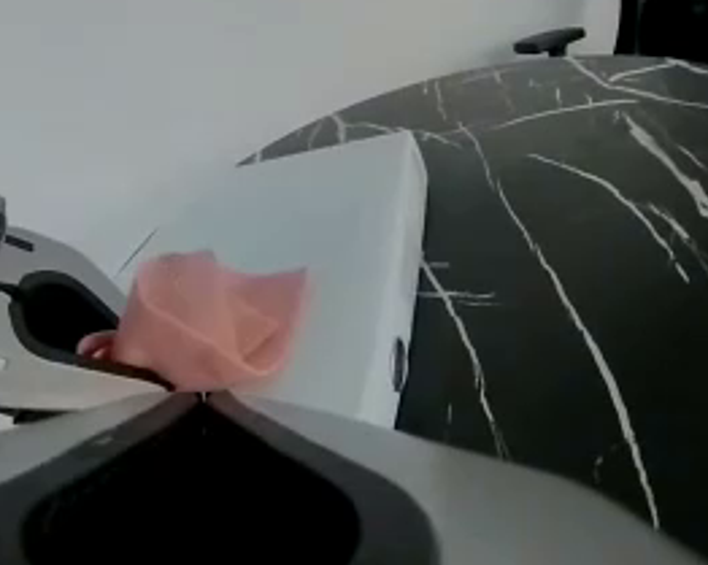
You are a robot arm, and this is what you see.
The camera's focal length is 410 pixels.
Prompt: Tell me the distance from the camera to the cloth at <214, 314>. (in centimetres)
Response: 17.3

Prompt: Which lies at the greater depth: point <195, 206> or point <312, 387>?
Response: point <195, 206>

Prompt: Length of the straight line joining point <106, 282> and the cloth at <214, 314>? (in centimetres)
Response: 7.5

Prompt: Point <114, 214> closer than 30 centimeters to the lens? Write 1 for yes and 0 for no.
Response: 0

